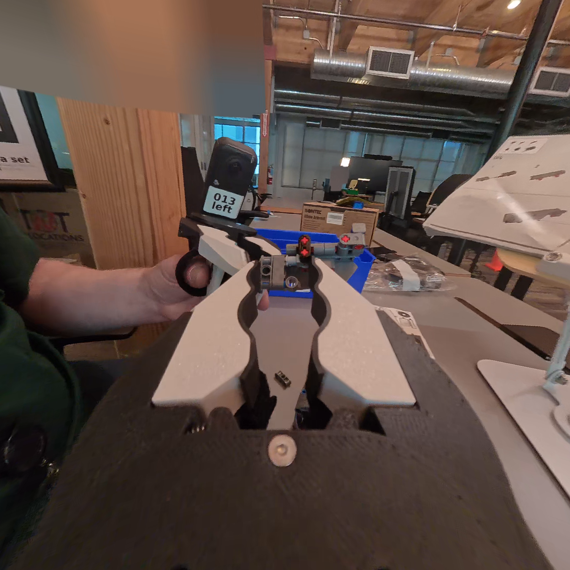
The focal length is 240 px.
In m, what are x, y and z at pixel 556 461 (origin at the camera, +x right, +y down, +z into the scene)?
(0.260, 0.169, 0.229)

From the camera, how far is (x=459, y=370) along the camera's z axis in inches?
13.49

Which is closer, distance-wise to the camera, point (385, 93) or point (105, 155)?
point (105, 155)

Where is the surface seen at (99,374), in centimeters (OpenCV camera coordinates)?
(-28.3, 13.7, 36.6)

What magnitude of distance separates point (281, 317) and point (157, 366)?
0.37m

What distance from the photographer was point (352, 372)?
70mm

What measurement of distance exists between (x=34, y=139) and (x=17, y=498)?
636 mm

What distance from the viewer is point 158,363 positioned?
0.07 metres

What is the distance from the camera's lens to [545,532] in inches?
7.17

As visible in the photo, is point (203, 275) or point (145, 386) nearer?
point (145, 386)

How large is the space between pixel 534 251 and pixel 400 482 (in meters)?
0.36

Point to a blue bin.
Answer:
[360, 269]

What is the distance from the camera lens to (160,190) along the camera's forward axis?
1.792ft

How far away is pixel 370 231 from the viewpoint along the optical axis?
0.89 m

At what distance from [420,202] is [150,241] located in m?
4.59

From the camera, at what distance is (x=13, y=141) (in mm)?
474

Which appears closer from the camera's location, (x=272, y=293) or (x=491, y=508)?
(x=491, y=508)

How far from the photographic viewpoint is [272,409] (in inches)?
10.23
